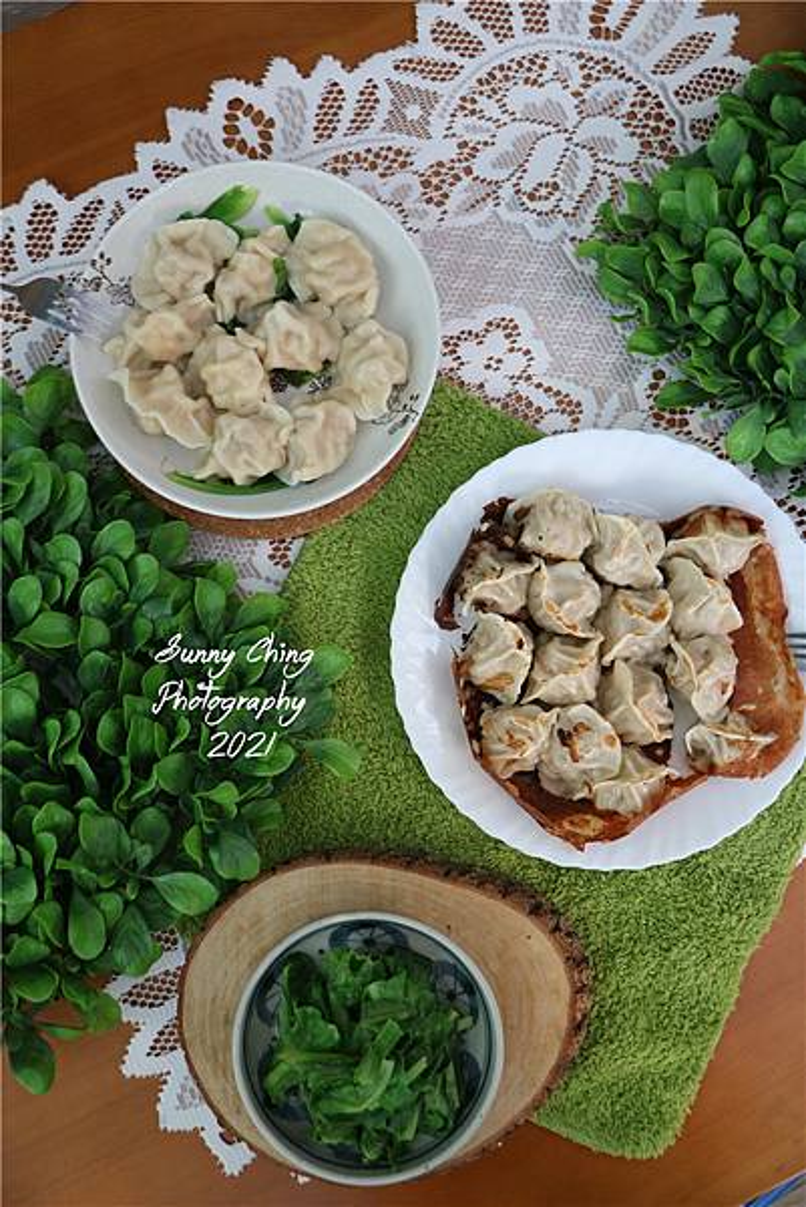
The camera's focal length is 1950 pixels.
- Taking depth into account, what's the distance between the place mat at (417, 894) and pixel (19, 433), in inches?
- 13.5 in
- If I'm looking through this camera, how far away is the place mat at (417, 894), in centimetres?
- 111.0 cm
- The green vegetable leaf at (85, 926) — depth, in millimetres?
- 1042 mm
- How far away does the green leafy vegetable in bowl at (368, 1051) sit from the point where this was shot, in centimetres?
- 104.6 cm
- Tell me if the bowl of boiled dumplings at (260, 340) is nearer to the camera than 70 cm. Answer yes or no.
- no
